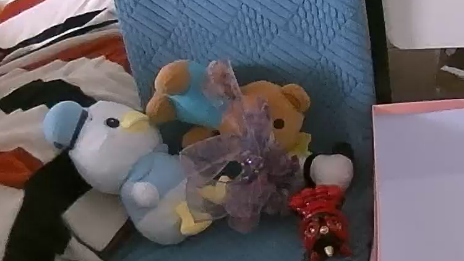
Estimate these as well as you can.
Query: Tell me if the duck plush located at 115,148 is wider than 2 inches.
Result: yes
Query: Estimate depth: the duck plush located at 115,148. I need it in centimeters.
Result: Looks like 56.3 centimeters.
